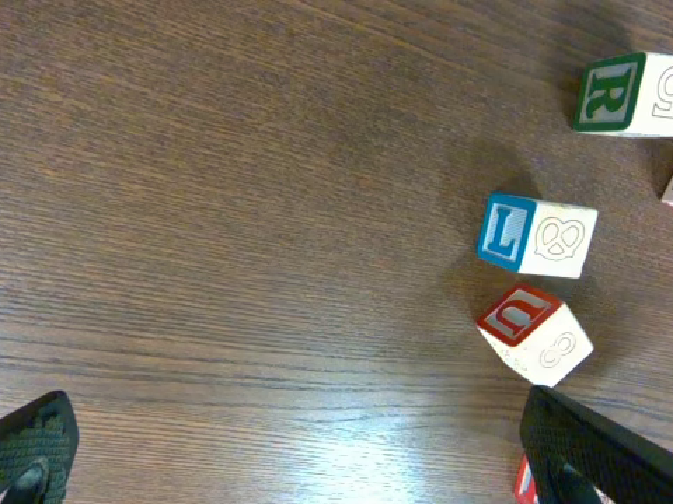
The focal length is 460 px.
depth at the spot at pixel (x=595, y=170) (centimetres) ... 22.5
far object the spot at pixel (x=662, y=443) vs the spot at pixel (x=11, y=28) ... spot at pixel (x=662, y=443)
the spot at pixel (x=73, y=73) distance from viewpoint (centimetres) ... 15.4
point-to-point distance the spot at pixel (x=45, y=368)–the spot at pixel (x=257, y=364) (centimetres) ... 8.6
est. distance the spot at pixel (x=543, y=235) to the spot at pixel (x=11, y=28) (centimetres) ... 20.9
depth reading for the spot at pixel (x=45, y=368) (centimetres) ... 17.3
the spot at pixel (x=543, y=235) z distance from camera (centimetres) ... 18.8
